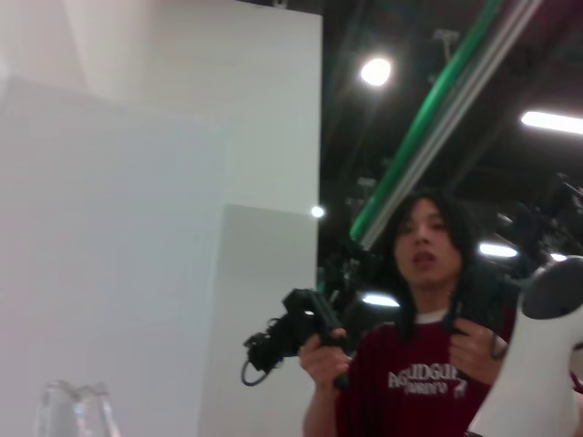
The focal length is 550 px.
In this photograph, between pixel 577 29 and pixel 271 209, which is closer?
pixel 271 209

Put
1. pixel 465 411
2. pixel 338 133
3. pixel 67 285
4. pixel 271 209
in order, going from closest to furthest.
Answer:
pixel 67 285, pixel 465 411, pixel 271 209, pixel 338 133

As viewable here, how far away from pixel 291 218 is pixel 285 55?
0.823 m

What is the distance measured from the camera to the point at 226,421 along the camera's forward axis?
1720 millimetres

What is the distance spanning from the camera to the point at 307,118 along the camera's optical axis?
229.3cm

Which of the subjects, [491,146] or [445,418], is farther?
[491,146]

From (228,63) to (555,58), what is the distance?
7.798 ft

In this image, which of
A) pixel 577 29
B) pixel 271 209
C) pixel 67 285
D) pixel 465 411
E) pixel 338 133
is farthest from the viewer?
pixel 338 133

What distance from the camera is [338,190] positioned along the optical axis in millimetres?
5251

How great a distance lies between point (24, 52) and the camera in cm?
103.6

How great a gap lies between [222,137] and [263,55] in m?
1.512

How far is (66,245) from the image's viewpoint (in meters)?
0.850

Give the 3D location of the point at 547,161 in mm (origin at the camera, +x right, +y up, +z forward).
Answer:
(2198, 501, 4713)

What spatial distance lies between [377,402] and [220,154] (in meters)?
0.593

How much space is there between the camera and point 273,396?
1.778m

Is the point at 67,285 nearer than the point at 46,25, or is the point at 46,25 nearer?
the point at 67,285

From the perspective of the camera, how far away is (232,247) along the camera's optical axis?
1.968m

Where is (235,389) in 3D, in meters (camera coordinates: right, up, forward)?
(-0.159, -0.534, 1.766)

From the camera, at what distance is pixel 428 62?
377.4cm

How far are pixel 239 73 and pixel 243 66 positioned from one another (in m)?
0.048

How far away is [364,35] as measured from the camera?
355.4 cm

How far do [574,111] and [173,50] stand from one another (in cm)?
327.1

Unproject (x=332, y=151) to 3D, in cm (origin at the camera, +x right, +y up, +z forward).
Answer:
(39.6, 59.4, 473.0)
